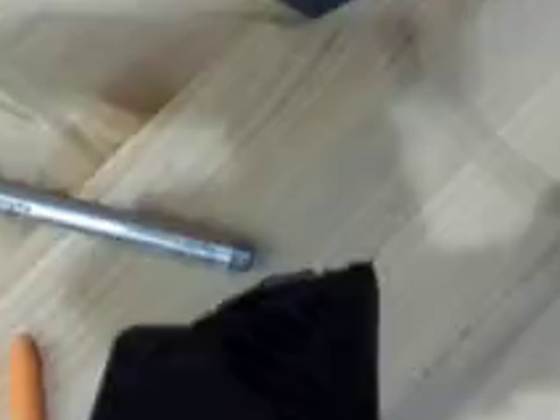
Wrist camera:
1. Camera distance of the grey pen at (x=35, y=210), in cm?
33.4 cm or so.
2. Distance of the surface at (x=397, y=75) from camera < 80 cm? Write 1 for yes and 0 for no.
1
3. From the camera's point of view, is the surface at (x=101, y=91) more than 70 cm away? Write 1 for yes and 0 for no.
0
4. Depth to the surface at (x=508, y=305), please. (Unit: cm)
It's 36.4 cm away.
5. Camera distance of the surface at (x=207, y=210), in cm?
Roughly 34.9 cm from the viewpoint.
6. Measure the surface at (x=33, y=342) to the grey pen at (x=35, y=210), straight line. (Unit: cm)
It's about 4.7 cm.
